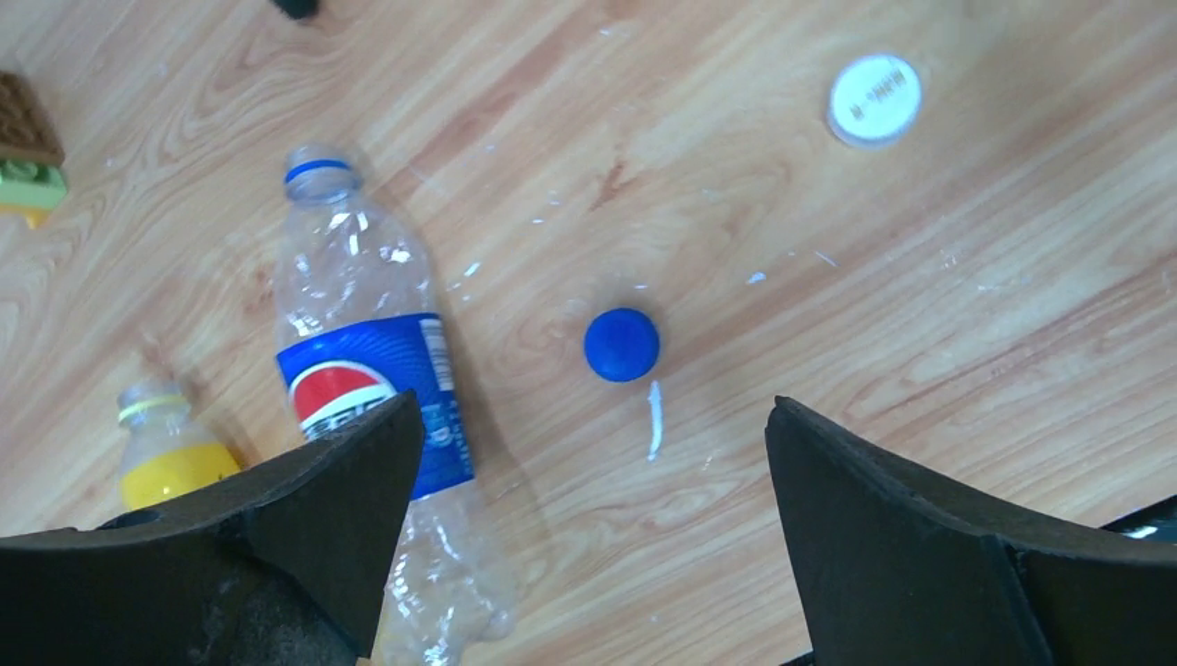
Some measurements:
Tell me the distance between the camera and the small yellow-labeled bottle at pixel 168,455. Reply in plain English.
From the look of it, the small yellow-labeled bottle at pixel 168,455 is 0.291 meters from the camera.
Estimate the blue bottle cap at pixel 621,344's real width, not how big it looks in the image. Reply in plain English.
The true width of the blue bottle cap at pixel 621,344 is 0.030 meters.
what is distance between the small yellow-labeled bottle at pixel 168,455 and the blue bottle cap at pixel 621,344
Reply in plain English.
The direct distance between the small yellow-labeled bottle at pixel 168,455 and the blue bottle cap at pixel 621,344 works out to 0.232 meters.
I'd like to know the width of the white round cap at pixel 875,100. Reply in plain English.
Edge to edge, the white round cap at pixel 875,100 spans 0.029 meters.
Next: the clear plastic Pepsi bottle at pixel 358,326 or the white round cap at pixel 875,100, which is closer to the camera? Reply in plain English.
In the depth comparison of the clear plastic Pepsi bottle at pixel 358,326 and the white round cap at pixel 875,100, the closer one is the white round cap.
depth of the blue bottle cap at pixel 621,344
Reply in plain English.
The range from the camera to the blue bottle cap at pixel 621,344 is 0.240 meters.
